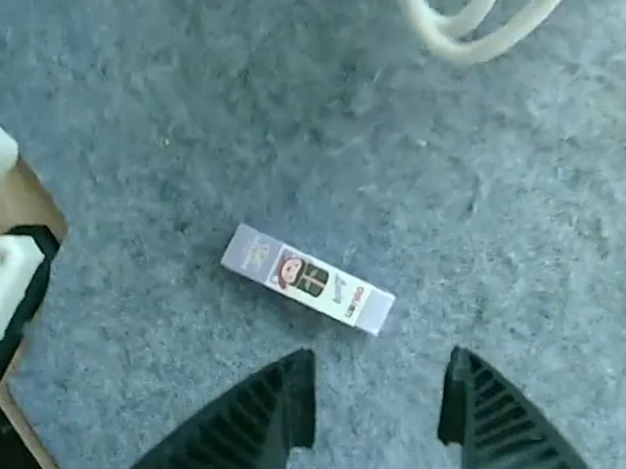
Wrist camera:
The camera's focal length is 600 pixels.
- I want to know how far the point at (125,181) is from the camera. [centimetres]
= 22.7
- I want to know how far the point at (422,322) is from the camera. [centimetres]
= 22.1
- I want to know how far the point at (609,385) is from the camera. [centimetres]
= 21.8
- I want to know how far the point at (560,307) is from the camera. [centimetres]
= 21.9
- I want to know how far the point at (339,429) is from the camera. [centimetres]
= 22.1
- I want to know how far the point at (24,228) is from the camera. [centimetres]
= 22.7
